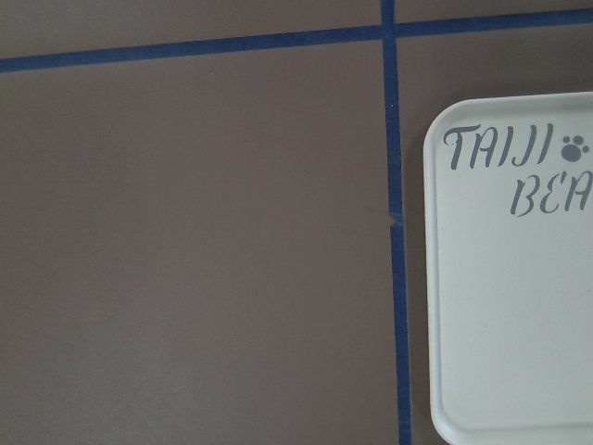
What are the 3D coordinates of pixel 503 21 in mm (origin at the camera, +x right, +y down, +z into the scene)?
(146, -144, 304)

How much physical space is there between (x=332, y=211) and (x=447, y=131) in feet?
0.334

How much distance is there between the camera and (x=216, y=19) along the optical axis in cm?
31.3

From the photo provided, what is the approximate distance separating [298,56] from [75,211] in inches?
8.25

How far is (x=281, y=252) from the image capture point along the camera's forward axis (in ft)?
1.097

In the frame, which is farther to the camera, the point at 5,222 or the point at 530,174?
the point at 5,222

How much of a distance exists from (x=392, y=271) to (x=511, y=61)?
0.569 ft

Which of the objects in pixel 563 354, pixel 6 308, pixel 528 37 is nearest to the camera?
pixel 528 37

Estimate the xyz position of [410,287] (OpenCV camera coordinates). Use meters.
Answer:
(0.088, 0.048, 0.332)

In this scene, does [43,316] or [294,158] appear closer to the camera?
[294,158]

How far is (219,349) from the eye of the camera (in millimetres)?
346

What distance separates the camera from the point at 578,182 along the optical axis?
31.4 centimetres

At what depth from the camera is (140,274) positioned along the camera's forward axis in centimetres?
34.1

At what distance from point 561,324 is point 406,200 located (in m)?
0.152

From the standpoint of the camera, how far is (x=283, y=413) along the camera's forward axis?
0.350 metres

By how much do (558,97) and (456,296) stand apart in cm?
15.9

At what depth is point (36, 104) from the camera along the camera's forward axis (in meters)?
0.329

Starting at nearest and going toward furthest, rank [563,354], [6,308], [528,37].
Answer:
1. [528,37]
2. [563,354]
3. [6,308]

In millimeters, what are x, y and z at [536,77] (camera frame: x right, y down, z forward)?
(171, -106, 307)

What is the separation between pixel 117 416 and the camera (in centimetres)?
35.8

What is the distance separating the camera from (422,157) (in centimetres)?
31.9

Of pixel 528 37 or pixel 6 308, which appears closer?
pixel 528 37

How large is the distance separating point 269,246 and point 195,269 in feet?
0.200
